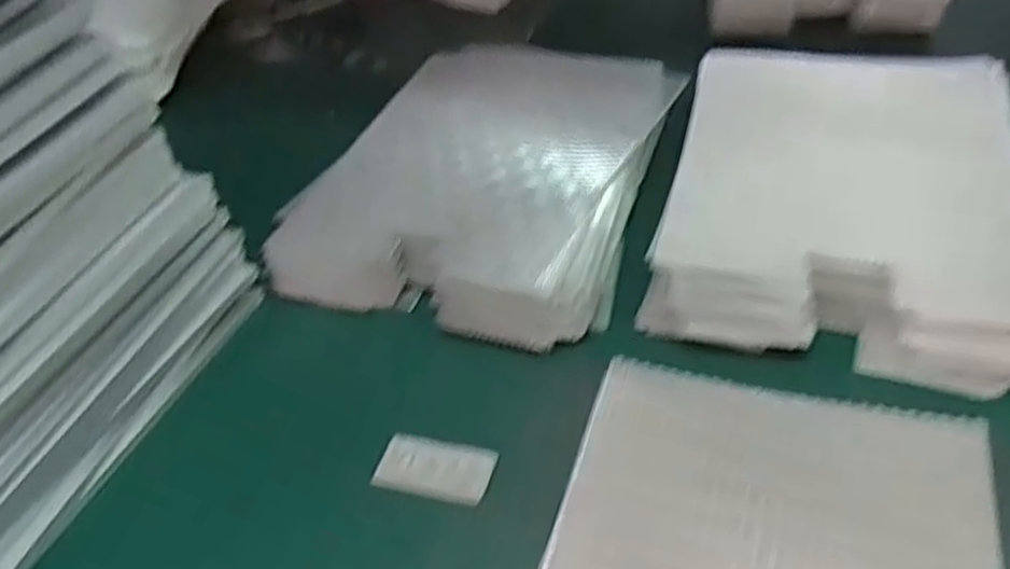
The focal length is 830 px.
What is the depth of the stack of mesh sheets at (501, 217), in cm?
76.3
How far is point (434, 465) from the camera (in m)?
0.570
